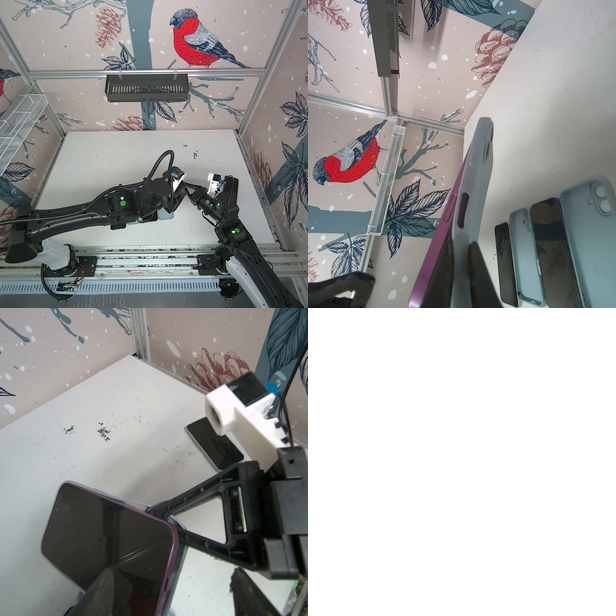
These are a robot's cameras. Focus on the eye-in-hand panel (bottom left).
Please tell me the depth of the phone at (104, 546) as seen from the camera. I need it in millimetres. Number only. 161
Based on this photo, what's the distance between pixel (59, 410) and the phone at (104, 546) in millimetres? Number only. 512
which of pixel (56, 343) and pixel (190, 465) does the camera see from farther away pixel (56, 343)
